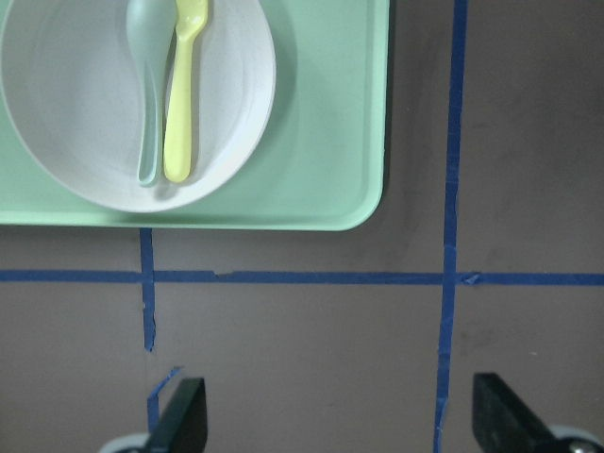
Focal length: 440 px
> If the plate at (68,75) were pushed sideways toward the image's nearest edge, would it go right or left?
left
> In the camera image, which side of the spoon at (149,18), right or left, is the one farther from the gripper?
left
